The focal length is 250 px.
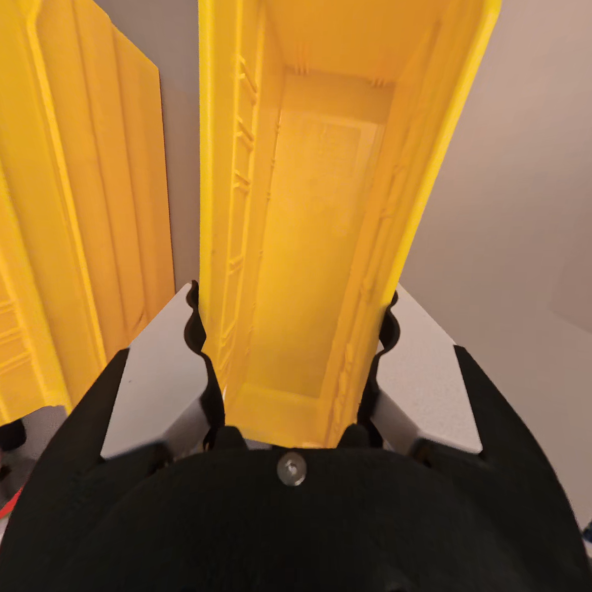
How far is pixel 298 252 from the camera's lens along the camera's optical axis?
0.210 metres

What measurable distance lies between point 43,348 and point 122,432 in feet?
0.755

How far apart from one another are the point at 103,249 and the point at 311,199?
145mm

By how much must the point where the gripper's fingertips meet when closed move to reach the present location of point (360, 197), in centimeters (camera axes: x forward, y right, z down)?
(3.8, 5.1, -6.2)

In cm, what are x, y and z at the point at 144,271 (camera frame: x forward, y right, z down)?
(19.5, -11.9, -1.9)

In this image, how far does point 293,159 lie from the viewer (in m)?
0.188

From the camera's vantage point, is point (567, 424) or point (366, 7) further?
point (567, 424)

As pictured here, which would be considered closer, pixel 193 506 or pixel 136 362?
pixel 193 506

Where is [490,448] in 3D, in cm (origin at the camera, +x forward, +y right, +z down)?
(5.7, 4.5, 3.5)

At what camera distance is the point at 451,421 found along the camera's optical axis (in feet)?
0.204

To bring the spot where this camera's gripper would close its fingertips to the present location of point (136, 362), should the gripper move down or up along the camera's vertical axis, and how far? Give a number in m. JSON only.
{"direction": "down", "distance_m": 0.034}

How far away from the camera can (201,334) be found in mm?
105

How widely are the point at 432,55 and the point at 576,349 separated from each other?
266 mm

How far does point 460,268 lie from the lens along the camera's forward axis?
209 mm

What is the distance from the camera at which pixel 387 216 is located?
134mm

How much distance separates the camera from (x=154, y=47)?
184mm

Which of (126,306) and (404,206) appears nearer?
(404,206)

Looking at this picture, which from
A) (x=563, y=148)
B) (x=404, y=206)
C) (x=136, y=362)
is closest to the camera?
(x=136, y=362)

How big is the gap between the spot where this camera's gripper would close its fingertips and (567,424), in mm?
320

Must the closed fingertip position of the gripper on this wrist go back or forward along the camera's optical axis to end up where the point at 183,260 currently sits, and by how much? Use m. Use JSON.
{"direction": "forward", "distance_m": 0.088}

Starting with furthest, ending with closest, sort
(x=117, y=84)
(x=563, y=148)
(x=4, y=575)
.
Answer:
(x=563, y=148) → (x=117, y=84) → (x=4, y=575)

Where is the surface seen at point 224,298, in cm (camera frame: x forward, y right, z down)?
(14.7, -4.3, 0.2)

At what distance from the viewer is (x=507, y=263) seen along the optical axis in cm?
20.3

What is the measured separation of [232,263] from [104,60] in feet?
0.436

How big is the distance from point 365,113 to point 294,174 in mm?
62

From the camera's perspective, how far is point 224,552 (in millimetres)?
40
